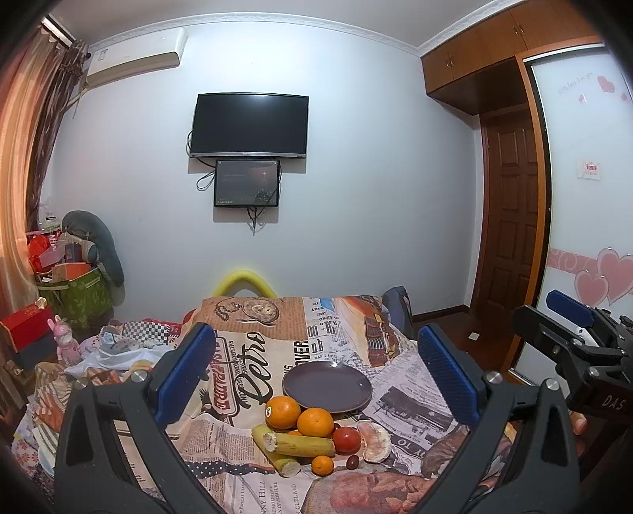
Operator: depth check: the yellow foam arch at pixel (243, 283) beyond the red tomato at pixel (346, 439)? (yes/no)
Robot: yes
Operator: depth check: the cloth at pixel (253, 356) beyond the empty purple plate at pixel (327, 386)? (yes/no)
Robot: yes
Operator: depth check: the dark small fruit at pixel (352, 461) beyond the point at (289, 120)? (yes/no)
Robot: no
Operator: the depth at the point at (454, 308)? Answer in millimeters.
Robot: 2146
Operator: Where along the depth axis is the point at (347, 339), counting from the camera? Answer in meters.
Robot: 0.684
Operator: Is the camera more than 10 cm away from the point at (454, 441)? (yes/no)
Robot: yes
